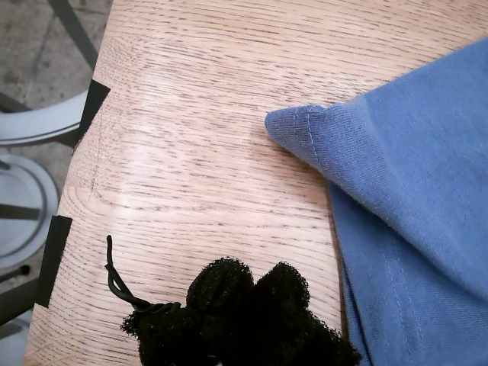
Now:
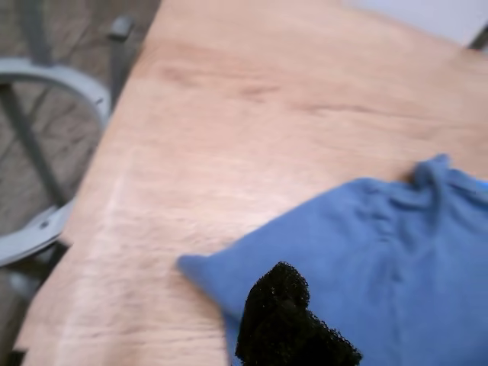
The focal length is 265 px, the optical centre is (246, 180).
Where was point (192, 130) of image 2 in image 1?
out of view
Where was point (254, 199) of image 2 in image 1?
[380, 37]
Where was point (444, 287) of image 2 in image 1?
out of view
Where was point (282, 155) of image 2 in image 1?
out of view
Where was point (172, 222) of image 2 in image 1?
[253, 64]
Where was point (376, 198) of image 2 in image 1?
out of view
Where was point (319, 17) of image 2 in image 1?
out of view
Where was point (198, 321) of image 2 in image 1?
[294, 205]
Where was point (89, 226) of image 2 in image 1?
[134, 61]
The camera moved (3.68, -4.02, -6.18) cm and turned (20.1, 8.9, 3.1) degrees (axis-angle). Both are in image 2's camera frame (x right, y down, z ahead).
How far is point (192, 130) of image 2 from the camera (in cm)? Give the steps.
Match in image 1: out of view, so can't triangulate
Depth ≈ 24.9 cm
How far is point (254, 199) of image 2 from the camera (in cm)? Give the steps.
Match in image 1: (380, 37)
Lens distortion: small
Without the rotation = (380, 37) rotated by (-20.1, -8.9, -3.1) degrees = (316, 142)
Parallax in x = 316 - 254 = 62 px
Pixels from centre = 316 - 246 = 70 px
Depth = (focal length · move right - pixels from centre · move ahead) / parallax = (265 · 3.68 - 70 · (-6.18)) / 62 = (975.2 - (-432.6)) / 62 = 1407.8 / 62 = 22.7 cm
